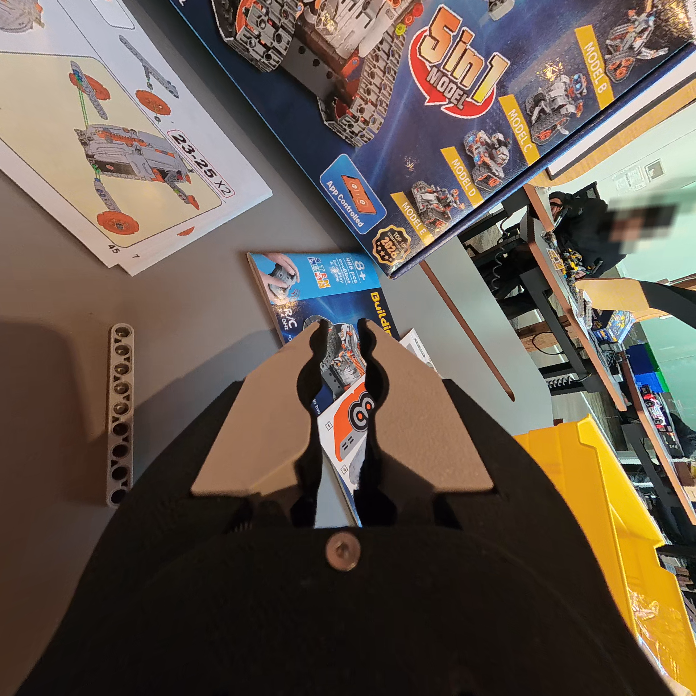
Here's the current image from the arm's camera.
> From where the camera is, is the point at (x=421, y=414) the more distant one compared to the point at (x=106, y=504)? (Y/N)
N.
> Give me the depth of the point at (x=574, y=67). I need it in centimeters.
17.9 cm.
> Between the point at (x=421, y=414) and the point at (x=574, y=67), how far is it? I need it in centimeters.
24.5 cm.
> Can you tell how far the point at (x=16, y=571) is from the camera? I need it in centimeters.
9.1 cm.
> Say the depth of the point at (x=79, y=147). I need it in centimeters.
13.9 cm.
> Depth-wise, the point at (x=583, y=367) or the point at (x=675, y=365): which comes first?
The point at (x=583, y=367).
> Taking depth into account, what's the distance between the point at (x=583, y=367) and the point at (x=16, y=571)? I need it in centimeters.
218.9 cm.
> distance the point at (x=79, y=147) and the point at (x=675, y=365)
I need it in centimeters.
578.6 cm.
